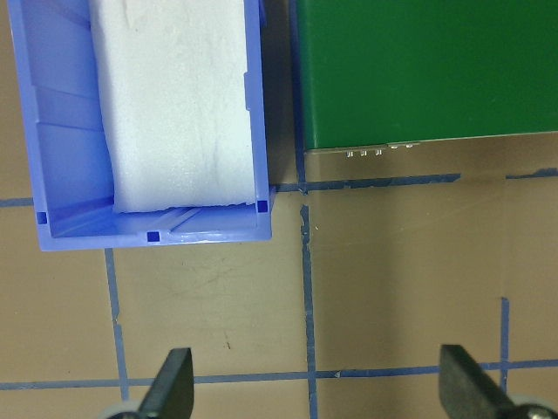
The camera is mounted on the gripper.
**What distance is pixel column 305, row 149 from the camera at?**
40.6 centimetres

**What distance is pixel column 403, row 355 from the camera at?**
50.3 centimetres

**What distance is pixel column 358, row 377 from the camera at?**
50.9 centimetres

